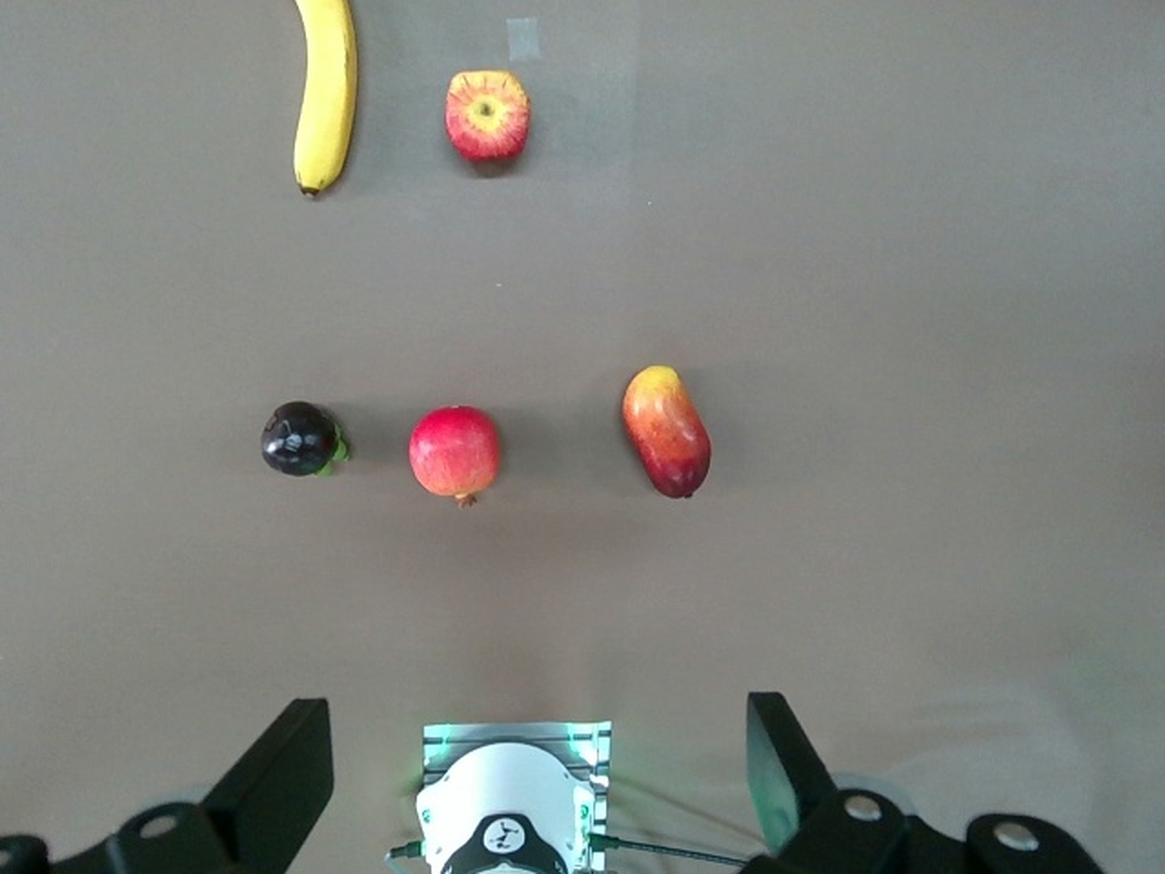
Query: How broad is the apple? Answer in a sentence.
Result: I'd say 6.3 cm.
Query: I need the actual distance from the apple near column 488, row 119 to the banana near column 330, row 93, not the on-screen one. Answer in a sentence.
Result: They're about 12.4 cm apart.
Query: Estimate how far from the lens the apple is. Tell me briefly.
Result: About 51.5 cm.
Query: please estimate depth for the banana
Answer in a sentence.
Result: I'd estimate 52.6 cm.
